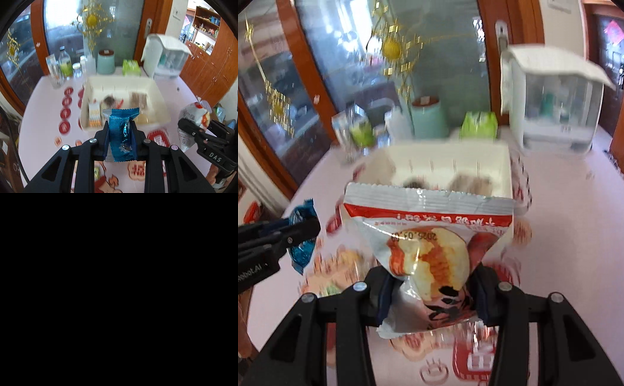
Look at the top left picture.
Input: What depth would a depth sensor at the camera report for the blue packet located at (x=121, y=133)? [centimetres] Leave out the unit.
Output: 10.1
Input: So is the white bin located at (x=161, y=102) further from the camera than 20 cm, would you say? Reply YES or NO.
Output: YES.
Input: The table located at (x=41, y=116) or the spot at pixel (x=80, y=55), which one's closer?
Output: table located at (x=41, y=116)
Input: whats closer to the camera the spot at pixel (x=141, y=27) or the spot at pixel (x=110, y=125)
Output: spot at pixel (x=110, y=125)
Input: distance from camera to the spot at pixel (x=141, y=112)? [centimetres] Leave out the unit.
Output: 36.6
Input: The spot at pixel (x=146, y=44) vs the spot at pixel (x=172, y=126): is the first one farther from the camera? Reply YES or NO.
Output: YES.
